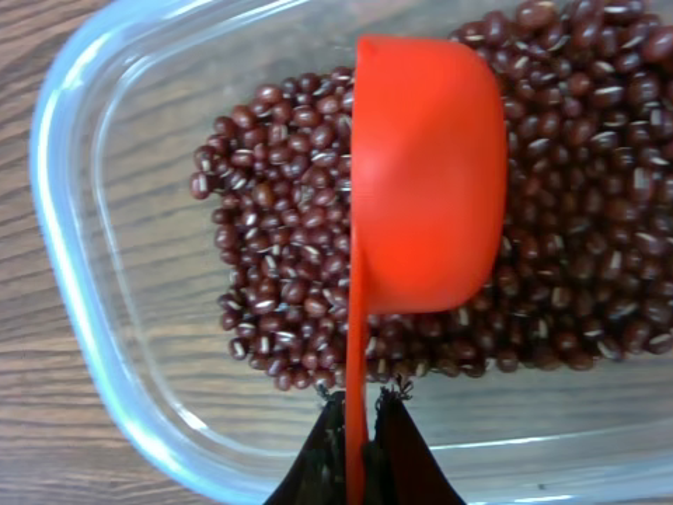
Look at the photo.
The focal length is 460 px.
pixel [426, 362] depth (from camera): 126 millimetres
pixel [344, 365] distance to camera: 134 millimetres
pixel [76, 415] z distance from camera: 220 millimetres
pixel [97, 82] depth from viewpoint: 181 millimetres
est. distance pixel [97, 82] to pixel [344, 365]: 143 millimetres
